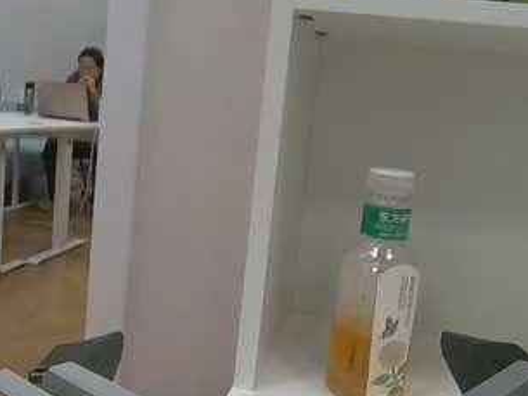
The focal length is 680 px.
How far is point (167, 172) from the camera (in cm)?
85.3
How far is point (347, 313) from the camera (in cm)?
58.8
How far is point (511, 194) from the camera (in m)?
0.760
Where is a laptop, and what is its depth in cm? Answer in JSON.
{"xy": [63, 101], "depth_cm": 434.8}
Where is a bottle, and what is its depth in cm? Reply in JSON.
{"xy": [378, 279], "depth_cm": 56.3}
